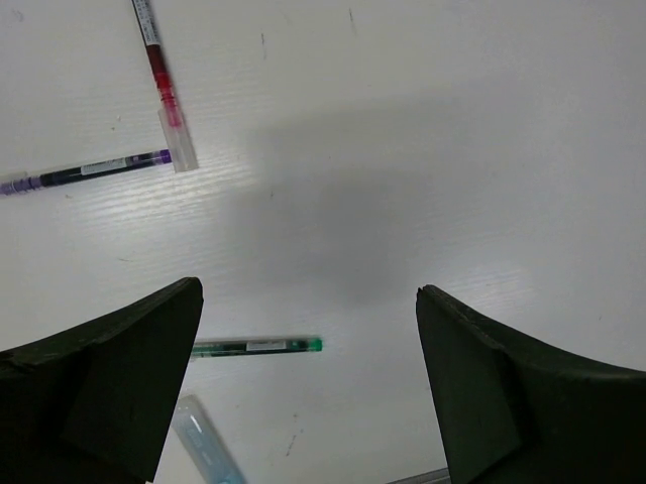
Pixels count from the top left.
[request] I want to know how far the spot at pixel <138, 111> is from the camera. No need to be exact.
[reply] Looks like 267 mm.
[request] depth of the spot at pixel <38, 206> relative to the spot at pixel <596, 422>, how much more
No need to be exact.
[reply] Something like 217 mm.
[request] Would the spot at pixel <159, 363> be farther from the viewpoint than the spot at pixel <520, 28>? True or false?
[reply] False
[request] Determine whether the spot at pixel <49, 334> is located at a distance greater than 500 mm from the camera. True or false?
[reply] False
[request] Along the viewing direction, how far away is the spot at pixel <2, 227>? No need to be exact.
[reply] It's 270 mm away.
